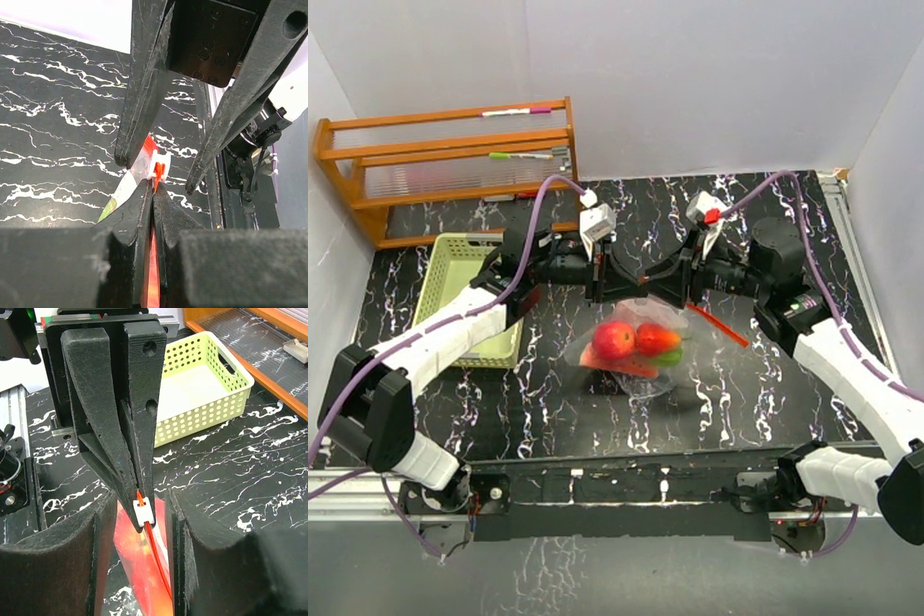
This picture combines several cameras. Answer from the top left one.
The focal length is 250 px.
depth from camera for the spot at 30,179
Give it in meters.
Roughly 0.383 meters from the viewpoint.
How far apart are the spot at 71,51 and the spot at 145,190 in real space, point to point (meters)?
Best guess: 0.540 meters.
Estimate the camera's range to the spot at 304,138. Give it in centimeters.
The camera is 65.9 centimeters from the spot at 304,138.
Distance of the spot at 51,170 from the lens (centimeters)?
40.1 centimeters from the camera.
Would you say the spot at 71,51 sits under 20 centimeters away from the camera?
No
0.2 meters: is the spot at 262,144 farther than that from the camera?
Yes
